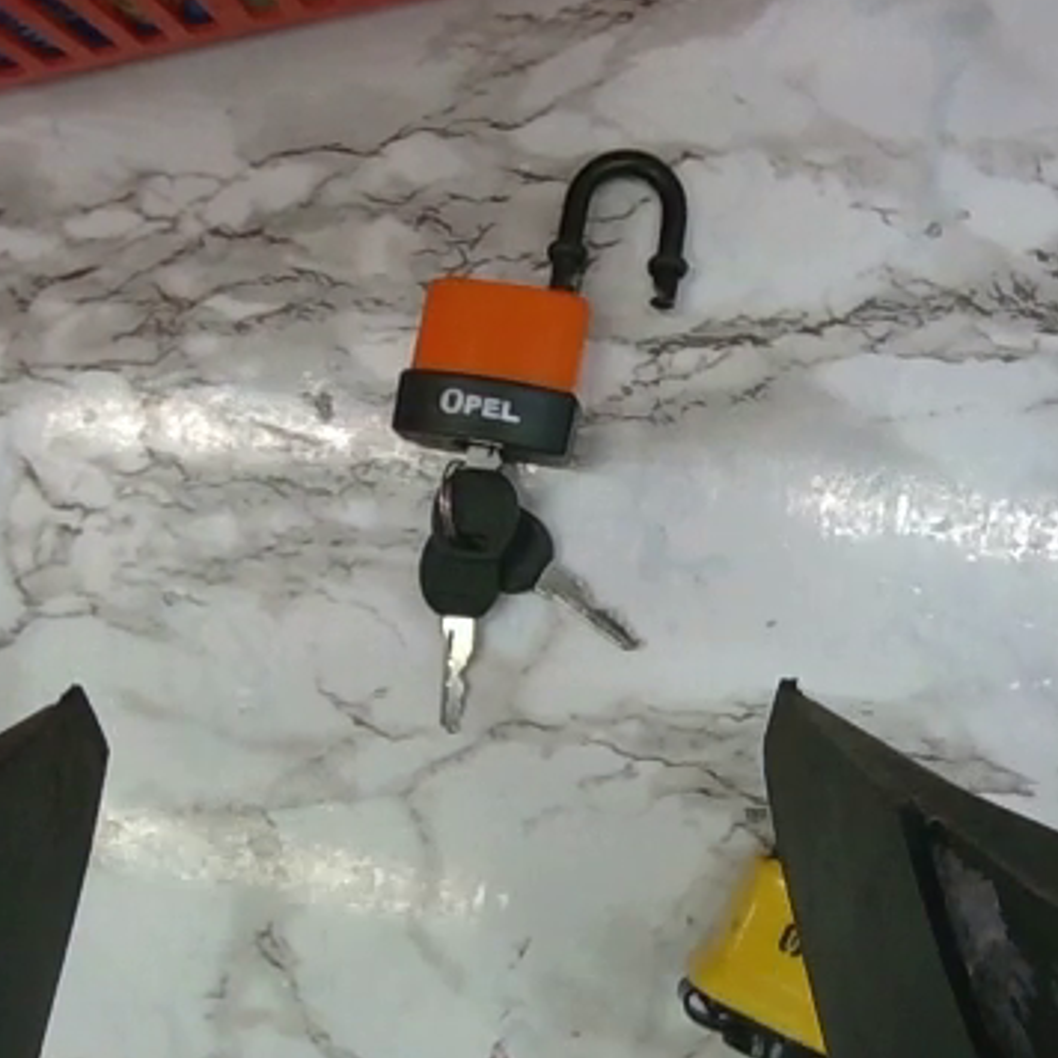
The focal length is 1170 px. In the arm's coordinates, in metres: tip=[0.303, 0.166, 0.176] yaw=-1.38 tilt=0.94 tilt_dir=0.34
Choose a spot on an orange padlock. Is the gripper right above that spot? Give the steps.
Orange padlock: at (491, 375)
Where the gripper would land: (577, 681)
Error right in the image ≈ -0.017 m
Error up in the image ≈ 0.077 m
Image right, in the arm's axes = (cos(yaw), sin(yaw)) = (cos(-1.38), sin(-1.38)) = (0.190, -0.982)
Image up, in the arm's axes = (-sin(yaw), cos(yaw)) = (0.982, 0.190)
Move = error right · image right + error up · image up = -0.017 · (0.190, -0.982) + 0.077 · (0.982, 0.190) = (0.072, 0.031) m
Goal = tip + move = (0.303, 0.166) + (0.072, 0.031) = (0.375, 0.197) m
Length of the move = √(0.072² + 0.031²) = 0.078 m
Lined up (within 0.02 m)? 0.078 ≥ 0.02, so no
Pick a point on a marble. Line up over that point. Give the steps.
Marble: at (1014, 438)
Where the gripper would land: (577, 681)
Error right in the image ≈ 0.110 m
Error up in the image ≈ 0.060 m
Image right, in the arm's axes = (cos(yaw), sin(yaw)) = (cos(-1.38), sin(-1.38)) = (0.190, -0.982)
Image up, in the arm's axes = (-sin(yaw), cos(yaw)) = (0.982, 0.190)
Move = error right · image right + error up · image up = 0.110 · (0.190, -0.982) + 0.060 · (0.982, 0.190) = (0.080, -0.097) m
Goal = tip + move = (0.303, 0.166) + (0.080, -0.097) = (0.383, 0.069) m
Length of the move = √(0.080² + (-0.097)²) = 0.126 m
Lined up already (within 0.02 m)? 0.126 ≥ 0.02, so no
